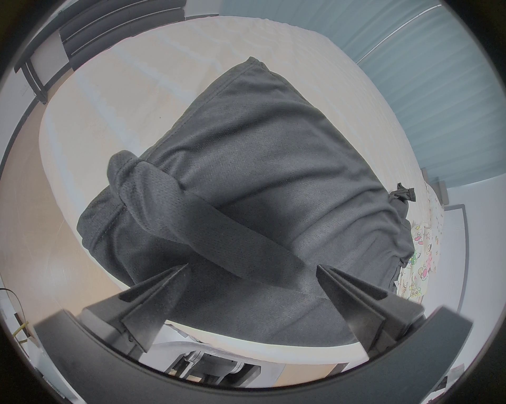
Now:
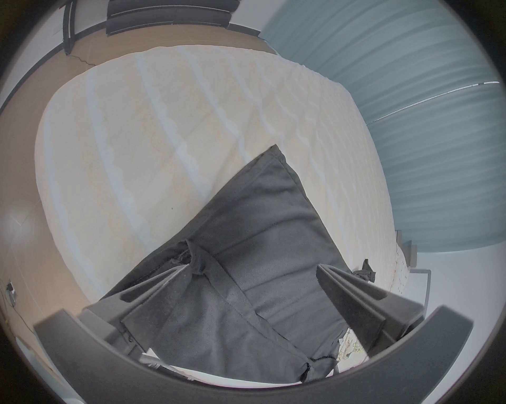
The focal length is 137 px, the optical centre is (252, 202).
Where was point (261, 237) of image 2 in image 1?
[261, 126]
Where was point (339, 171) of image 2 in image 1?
[335, 88]
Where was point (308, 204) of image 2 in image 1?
[307, 102]
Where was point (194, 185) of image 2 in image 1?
[178, 97]
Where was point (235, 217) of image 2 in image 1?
[224, 107]
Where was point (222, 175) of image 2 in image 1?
[205, 87]
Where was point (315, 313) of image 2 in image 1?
[363, 234]
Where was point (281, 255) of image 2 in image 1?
[293, 148]
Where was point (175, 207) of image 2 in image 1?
[162, 116]
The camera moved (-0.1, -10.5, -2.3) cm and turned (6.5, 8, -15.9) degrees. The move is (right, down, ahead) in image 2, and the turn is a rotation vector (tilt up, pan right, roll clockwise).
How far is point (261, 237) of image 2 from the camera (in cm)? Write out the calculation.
Match in image 1: (261, 126)
Lens distortion: too large to triangulate
Estimated depth: about 16.5 cm
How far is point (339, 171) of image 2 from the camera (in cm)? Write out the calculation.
Match in image 1: (335, 88)
Lens distortion: too large to triangulate
Estimated depth: about 32.4 cm
